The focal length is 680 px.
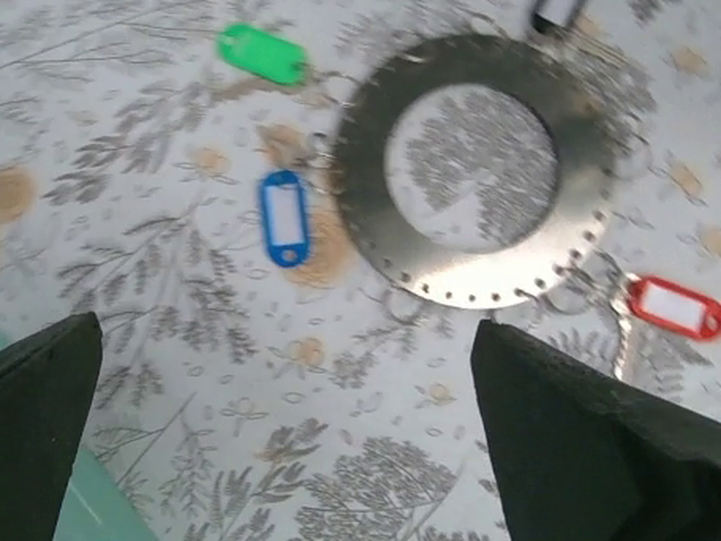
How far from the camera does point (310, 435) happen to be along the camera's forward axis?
1.087 ft

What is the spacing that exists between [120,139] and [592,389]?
294 millimetres

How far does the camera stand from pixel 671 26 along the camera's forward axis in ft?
1.195

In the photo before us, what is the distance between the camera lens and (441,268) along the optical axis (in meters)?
0.341

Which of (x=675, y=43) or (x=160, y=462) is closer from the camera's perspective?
(x=160, y=462)

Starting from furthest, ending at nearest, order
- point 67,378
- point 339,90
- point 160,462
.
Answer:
point 339,90 → point 160,462 → point 67,378

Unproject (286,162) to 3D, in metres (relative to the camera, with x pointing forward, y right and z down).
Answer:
(0.343, -0.038, -0.055)

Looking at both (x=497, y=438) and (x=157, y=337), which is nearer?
(x=497, y=438)

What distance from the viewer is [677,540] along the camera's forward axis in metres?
0.077

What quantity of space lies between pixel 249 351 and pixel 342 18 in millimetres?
179

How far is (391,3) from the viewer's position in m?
0.356

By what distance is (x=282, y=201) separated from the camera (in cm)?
33.8

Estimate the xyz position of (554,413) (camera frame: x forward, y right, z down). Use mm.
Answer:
(110, 30, 22)

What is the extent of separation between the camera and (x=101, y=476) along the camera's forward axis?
316 millimetres

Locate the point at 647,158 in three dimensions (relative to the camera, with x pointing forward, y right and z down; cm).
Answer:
(35.6, 14.3, -5.6)

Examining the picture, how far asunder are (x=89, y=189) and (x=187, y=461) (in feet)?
0.477

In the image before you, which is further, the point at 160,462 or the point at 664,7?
the point at 664,7

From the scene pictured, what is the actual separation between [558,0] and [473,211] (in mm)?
120

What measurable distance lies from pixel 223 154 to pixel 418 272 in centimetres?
11.5

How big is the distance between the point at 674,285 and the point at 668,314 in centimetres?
1.4

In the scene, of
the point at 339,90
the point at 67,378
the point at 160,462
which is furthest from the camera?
the point at 339,90

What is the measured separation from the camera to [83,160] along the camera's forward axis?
1.104 feet

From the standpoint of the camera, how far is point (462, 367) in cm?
34.0
